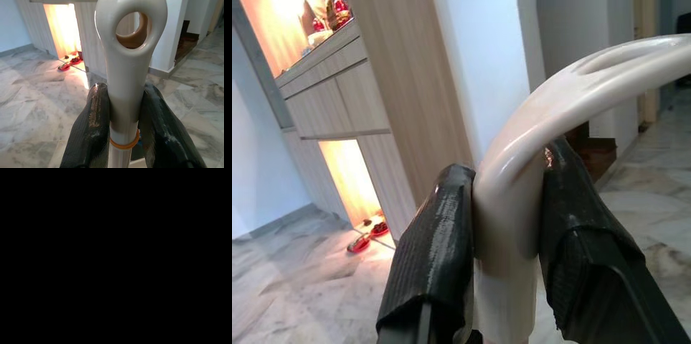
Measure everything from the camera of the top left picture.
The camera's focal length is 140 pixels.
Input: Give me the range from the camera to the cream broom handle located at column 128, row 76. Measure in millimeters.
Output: 69
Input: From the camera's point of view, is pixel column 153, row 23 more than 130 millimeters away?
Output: No.
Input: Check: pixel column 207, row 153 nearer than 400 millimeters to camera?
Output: No.
